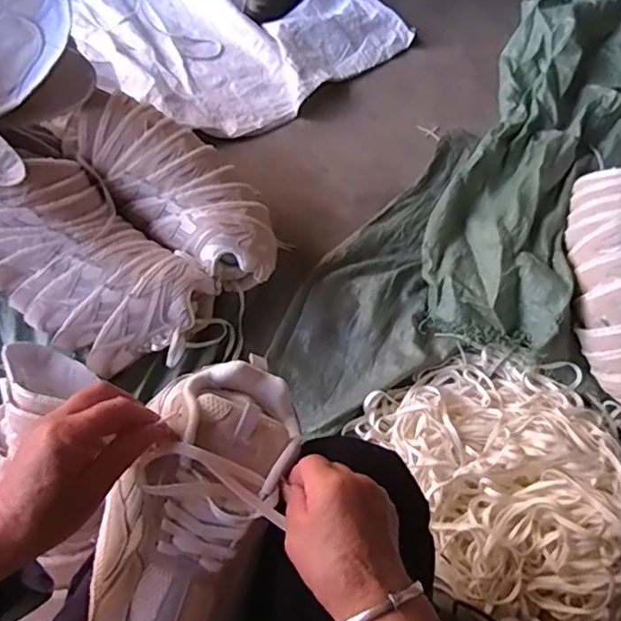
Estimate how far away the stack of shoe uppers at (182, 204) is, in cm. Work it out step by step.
Edges: (71, 114), (273, 270)
True span ≈ 40.5 cm
Span in pixels = √((273 - 71)² + (270 - 114)²) = 255 px
Focal length ≈ 570 px
Depth = focal length · true span / span in pixels = 570 · 40.5 / 255 = 90.5 cm
